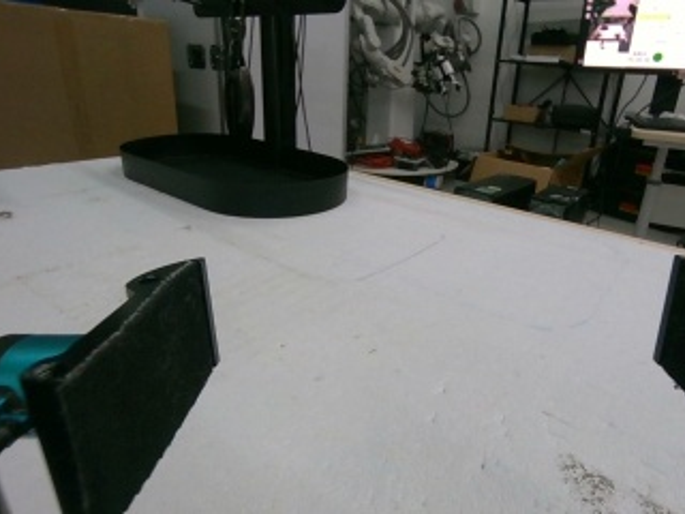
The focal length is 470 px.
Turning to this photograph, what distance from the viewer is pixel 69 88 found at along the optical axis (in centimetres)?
170.0

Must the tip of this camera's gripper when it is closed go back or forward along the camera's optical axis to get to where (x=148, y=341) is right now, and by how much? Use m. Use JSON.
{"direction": "back", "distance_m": 0.037}

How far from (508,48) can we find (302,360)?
341.3 centimetres

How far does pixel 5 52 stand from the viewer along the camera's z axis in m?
1.577

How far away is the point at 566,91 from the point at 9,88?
287.1cm

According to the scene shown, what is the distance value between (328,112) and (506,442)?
92.20 inches

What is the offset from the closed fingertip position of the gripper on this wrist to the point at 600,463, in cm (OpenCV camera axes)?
(7.7, 7.0, 5.3)

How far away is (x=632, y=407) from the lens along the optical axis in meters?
0.191

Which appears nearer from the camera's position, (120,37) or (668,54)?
(668,54)

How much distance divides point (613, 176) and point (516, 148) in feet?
2.249

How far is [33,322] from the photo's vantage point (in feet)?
0.838

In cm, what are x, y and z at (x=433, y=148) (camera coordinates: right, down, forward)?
(63.6, -75.2, 319.1)

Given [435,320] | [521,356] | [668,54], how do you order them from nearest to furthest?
[521,356] < [435,320] < [668,54]

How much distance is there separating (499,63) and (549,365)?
129.99 inches

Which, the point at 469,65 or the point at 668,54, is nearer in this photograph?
the point at 668,54

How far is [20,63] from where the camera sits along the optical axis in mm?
1605

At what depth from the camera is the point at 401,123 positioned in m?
3.145

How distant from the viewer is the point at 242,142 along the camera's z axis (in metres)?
0.622

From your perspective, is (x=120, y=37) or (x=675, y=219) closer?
(x=675, y=219)

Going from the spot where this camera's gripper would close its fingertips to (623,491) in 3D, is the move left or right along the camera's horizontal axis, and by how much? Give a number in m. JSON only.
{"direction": "right", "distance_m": 0.079}

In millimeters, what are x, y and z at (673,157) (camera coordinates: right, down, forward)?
(1586, -479, 2085)

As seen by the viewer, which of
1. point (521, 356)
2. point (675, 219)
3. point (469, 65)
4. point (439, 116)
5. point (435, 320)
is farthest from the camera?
point (439, 116)

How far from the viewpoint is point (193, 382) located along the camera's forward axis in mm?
88

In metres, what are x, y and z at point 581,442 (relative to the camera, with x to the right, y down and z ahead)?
(0.094, 0.073, 0.174)

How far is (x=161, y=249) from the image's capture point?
1.145ft

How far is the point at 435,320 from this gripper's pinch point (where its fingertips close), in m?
0.154

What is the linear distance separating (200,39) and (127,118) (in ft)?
1.840
